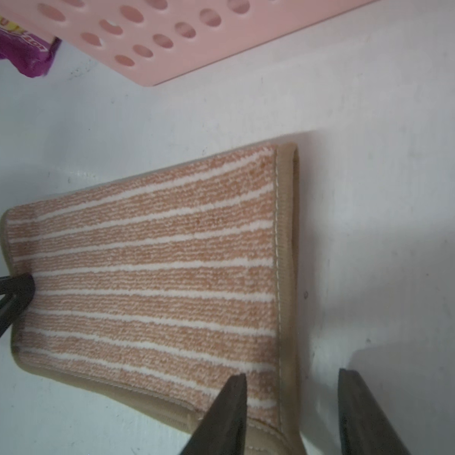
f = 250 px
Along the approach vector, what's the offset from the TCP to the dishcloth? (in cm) Approx. 5.3 cm.
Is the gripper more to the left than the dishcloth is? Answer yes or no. No.
